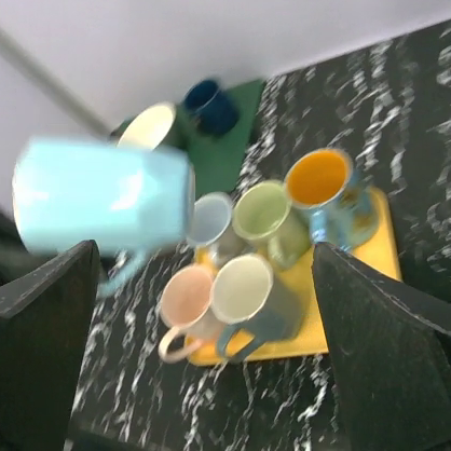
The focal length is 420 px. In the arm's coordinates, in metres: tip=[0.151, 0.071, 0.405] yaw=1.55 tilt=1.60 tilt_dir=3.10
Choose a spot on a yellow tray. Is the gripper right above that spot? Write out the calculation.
Yellow tray: pixel (377, 251)
Going straight down, the gripper lands at: (446, 449)
Error right in the image ≈ -0.005 m
Error up in the image ≈ 0.220 m
Image right, in the arm's axes = (cos(yaw), sin(yaw)) = (cos(1.55), sin(1.55)) = (0.021, 1.000)
Image up, in the arm's axes = (-sin(yaw), cos(yaw)) = (-1.000, 0.021)
Move = error right × image right + error up × image up = -0.005 × (0.021, 1.000) + 0.220 × (-1.000, 0.021) = (-0.220, 0.000) m
Target = tip + move = (0.151, 0.071) + (-0.220, 0.000) = (-0.069, 0.071) m
Length of the move = √((-0.220)² + 0.000²) = 0.220 m
Lined up (within 0.02 m)? 0.220 ≥ 0.02, so no
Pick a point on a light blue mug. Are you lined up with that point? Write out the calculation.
Light blue mug: pixel (125, 197)
Going straight down, the gripper lands at: (446, 449)
Error right in the image ≈ -0.087 m
Error up in the image ≈ 0.094 m
Image right, in the arm's axes = (cos(yaw), sin(yaw)) = (cos(1.55), sin(1.55)) = (0.021, 1.000)
Image up, in the arm's axes = (-sin(yaw), cos(yaw)) = (-1.000, 0.021)
Move = error right × image right + error up × image up = -0.087 × (0.021, 1.000) + 0.094 × (-1.000, 0.021) = (-0.096, -0.085) m
Target = tip + move = (0.151, 0.071) + (-0.096, -0.085) = (0.055, -0.014) m
Length of the move = √((-0.096)² + (-0.085)²) = 0.128 m
Lined up (within 0.02 m)? 0.128 ≥ 0.02, so no
